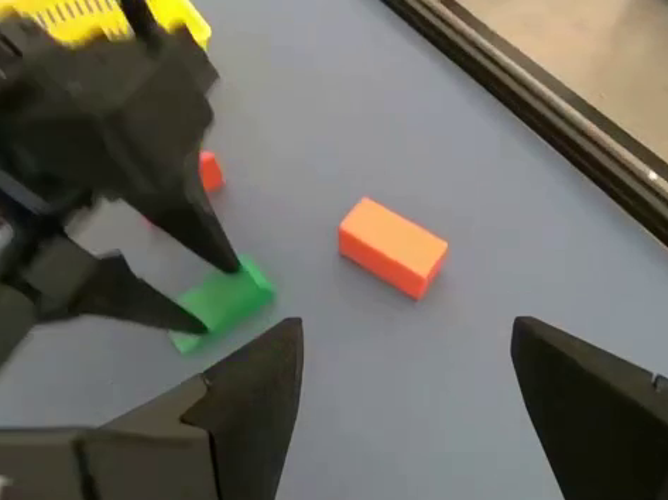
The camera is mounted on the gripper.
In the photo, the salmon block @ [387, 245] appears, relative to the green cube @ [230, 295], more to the right.
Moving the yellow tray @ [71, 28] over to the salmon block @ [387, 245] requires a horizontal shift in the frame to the right.
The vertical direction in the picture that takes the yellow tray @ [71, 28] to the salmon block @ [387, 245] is down.
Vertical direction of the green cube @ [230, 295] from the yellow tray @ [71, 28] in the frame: down
